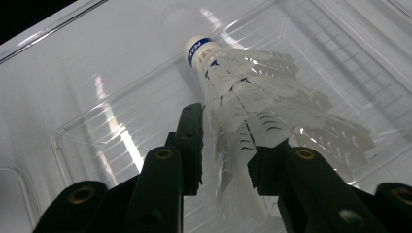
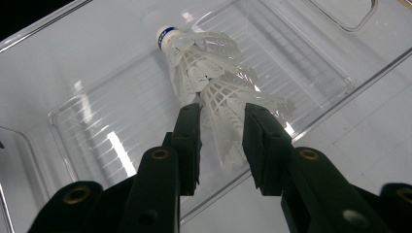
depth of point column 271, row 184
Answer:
about 7.9cm
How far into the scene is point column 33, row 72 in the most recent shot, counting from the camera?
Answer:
about 23.0cm
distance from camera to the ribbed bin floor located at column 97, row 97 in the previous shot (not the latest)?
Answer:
about 18.5cm
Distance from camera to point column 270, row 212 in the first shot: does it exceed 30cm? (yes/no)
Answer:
no
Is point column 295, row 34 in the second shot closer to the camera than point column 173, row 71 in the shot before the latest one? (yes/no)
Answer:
no
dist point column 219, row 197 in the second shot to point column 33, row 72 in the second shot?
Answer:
about 23.8cm
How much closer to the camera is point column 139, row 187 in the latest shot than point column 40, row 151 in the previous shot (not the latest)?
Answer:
12.1cm
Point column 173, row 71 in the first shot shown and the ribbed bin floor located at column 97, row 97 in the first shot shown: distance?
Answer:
about 7.1cm
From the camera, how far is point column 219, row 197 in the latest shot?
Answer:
about 16.9cm
